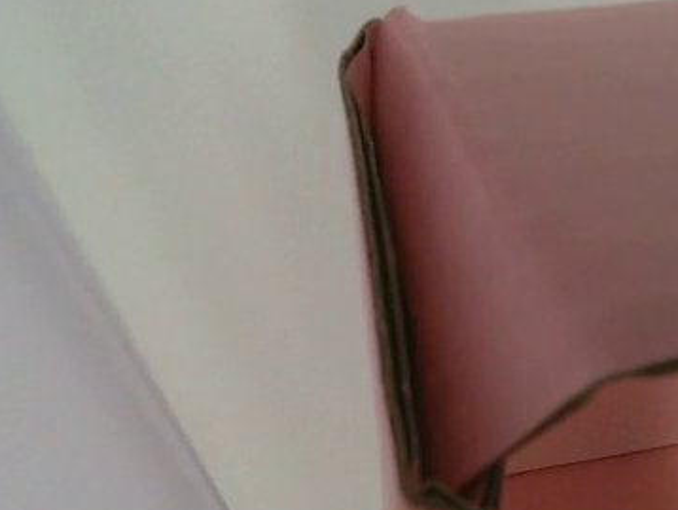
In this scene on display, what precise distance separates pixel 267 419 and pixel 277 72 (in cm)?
22.6

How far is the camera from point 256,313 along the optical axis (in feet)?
1.38

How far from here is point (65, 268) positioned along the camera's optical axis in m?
0.53

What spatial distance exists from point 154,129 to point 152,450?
28.5 centimetres

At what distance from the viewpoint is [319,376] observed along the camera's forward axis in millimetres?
413

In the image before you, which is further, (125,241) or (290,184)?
(125,241)

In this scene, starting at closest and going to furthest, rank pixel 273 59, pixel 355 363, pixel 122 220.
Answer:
pixel 273 59 < pixel 355 363 < pixel 122 220

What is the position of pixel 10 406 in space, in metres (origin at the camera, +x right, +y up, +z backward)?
(-0.237, -0.111, -0.558)

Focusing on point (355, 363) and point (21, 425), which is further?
point (21, 425)

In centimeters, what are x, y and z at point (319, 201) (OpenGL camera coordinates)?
(-0.9, 2.4, -35.1)

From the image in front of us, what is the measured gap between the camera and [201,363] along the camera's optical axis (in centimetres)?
48.0

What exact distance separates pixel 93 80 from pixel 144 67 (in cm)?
4.5

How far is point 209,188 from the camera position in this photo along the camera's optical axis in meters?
0.40

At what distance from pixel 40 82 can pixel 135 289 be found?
13.2cm

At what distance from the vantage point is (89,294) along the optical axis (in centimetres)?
52.5

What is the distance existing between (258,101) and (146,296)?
18.7 centimetres

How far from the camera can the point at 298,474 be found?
474 millimetres

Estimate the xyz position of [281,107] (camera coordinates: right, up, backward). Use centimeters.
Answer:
(-2.5, 6.5, -33.9)

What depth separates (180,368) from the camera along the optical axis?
49.7 centimetres

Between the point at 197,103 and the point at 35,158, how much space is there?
0.17m

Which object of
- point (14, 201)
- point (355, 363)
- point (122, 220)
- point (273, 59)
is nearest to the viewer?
point (273, 59)

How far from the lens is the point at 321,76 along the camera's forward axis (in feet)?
1.04

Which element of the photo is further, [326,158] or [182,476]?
[182,476]
